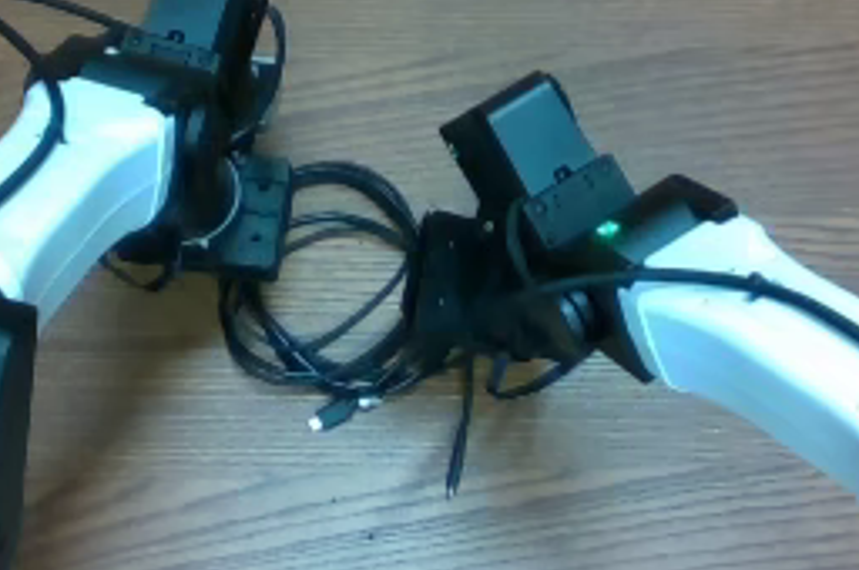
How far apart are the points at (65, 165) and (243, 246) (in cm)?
25.7
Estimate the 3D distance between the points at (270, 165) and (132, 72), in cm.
19.0
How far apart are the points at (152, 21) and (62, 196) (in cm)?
19.5
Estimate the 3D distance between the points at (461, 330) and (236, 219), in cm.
13.9
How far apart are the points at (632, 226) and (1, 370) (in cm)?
28.9
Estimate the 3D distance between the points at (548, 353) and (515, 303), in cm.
7.6
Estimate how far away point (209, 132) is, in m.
0.698
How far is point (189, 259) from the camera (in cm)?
85.0
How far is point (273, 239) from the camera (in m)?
0.846
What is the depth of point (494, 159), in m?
0.718
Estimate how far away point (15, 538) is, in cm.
54.7
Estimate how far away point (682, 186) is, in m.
0.663
